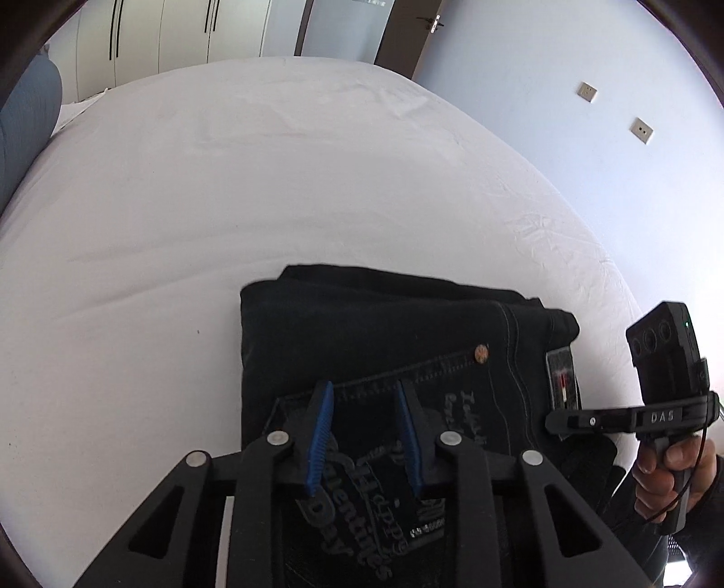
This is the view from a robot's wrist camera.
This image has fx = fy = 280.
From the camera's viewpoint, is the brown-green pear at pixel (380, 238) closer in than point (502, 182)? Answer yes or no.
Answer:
No brown-green pear in view, so I can't say.
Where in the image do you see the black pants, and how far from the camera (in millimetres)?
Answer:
(385, 344), 140 millimeters
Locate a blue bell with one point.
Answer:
I can't spot any blue bell.
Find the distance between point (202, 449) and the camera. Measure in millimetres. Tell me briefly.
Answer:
From the lens, point (202, 449) is about 131 millimeters away.
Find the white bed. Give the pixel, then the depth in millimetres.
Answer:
(226, 204), 236 millimeters
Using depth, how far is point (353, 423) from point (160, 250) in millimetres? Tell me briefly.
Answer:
The Euclidean distance from point (353, 423) to point (160, 250) measures 213 millimeters.
